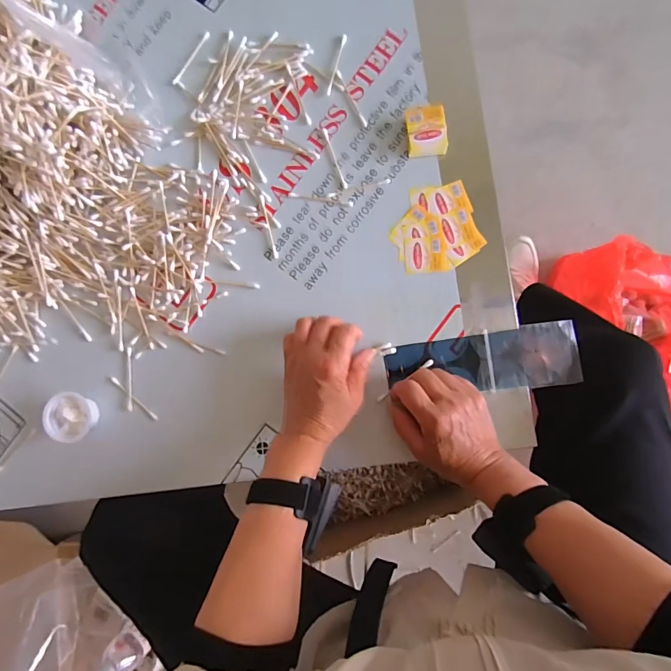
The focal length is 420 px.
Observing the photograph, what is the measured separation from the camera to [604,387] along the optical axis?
1.374 ft

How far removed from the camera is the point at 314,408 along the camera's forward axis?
39.6 centimetres

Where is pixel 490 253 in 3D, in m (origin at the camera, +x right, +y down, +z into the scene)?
(0.168, -0.089, 0.449)

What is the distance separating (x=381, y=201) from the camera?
1.531 ft

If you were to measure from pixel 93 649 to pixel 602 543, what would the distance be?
1.042 meters

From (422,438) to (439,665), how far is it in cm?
19.9

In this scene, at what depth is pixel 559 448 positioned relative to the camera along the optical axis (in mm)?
436

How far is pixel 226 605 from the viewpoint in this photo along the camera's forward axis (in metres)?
0.315

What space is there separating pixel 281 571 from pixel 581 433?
311mm

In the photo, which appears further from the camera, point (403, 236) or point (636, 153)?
point (636, 153)

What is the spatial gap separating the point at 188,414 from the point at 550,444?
0.402 metres

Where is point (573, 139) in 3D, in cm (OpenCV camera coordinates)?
(50.5, -41.4, 87.5)

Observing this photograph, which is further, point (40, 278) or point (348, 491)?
point (348, 491)

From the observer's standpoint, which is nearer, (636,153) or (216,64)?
(216,64)

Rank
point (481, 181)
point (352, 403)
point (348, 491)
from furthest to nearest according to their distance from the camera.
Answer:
point (348, 491), point (481, 181), point (352, 403)

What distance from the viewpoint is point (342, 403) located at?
40.5 centimetres

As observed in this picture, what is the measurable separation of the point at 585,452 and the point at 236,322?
384 millimetres

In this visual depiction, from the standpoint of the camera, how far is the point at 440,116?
0.446m

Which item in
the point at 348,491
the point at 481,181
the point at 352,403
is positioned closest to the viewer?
the point at 352,403

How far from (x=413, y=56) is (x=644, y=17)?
69.7cm

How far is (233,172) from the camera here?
1.581 feet

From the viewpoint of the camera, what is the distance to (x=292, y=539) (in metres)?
0.355

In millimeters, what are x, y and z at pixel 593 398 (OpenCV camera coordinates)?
(260, 63, 417)
